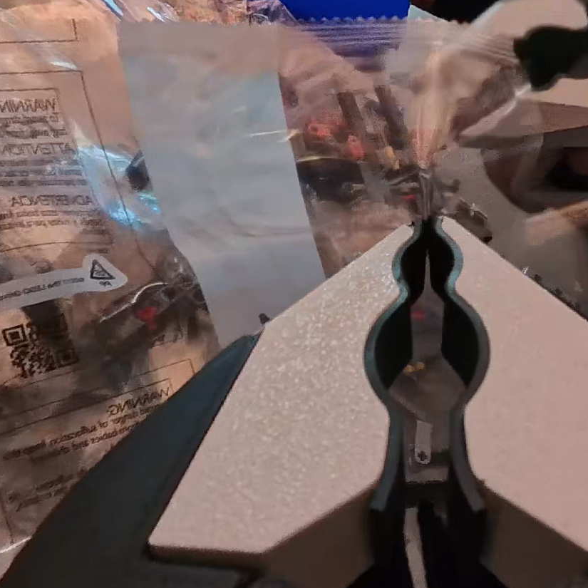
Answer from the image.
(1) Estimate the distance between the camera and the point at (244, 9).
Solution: It's about 16.5 in away.
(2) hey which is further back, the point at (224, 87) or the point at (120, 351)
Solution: the point at (120, 351)
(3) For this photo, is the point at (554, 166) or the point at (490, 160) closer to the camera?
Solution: Pretty sure it's the point at (490, 160).
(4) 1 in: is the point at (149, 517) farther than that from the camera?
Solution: Yes.
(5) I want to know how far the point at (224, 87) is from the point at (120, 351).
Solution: It comes to 4.8 in.
